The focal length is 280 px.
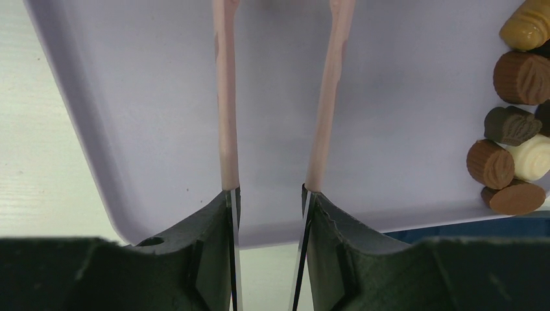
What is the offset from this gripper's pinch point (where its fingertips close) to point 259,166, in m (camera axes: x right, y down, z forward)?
(-0.007, -0.011, 0.032)

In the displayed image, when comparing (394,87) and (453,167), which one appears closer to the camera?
(394,87)

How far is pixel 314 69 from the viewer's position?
159 millimetres

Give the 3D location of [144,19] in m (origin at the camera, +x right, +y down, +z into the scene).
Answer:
(-0.065, -0.070, 0.140)

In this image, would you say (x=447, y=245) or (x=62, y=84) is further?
(x=62, y=84)

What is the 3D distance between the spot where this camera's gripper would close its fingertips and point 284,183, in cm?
3.9

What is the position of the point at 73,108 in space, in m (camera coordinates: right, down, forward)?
(-0.108, -0.026, 0.150)

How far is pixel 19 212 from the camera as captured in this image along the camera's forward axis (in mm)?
182

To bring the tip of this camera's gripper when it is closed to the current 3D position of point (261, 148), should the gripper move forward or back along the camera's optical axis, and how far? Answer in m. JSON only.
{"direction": "forward", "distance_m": 0.027}

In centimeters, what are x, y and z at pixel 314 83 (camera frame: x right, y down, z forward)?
(2.4, -4.2, 16.2)

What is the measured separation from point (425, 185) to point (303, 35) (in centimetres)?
13.4

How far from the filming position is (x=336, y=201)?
19.7 centimetres

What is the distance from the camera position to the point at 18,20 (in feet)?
0.45

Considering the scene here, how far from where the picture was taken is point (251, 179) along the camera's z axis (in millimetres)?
184

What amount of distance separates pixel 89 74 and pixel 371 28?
0.15 m

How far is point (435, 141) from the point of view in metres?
0.18

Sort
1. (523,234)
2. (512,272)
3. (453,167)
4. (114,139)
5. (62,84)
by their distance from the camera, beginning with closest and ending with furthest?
(512,272)
(62,84)
(114,139)
(453,167)
(523,234)

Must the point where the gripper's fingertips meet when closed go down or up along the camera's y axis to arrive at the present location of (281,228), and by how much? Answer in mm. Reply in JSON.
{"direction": "down", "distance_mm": 35}

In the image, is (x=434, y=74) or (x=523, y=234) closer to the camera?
(x=434, y=74)

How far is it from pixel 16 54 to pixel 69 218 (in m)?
0.10

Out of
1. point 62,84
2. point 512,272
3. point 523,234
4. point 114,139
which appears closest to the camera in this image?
point 512,272

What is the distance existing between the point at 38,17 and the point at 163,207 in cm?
12.0

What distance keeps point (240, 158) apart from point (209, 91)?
0.149ft

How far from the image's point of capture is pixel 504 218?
21.9cm

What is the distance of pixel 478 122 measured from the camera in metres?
0.18

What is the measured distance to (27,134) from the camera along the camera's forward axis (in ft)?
0.53

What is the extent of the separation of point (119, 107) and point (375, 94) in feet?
0.49
